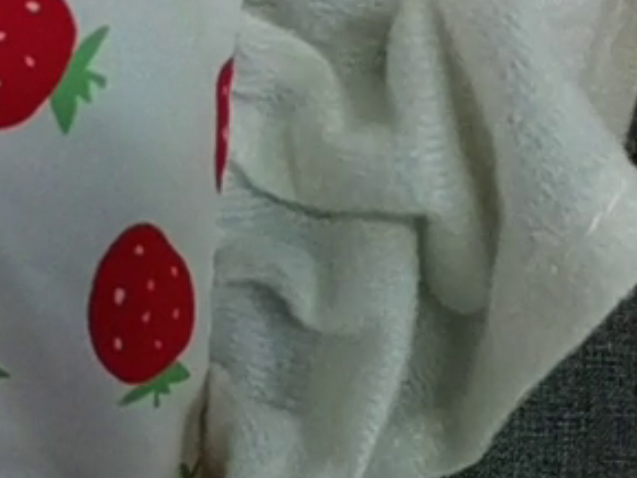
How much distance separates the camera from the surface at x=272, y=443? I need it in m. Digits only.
0.091
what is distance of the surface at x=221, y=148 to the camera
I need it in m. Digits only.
0.092
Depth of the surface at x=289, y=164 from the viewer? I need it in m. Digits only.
0.094
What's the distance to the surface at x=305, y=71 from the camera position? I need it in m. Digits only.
0.093
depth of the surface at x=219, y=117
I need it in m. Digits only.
0.090
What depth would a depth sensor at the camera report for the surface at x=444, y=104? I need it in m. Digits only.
0.091
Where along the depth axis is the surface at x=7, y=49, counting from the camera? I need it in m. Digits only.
0.075
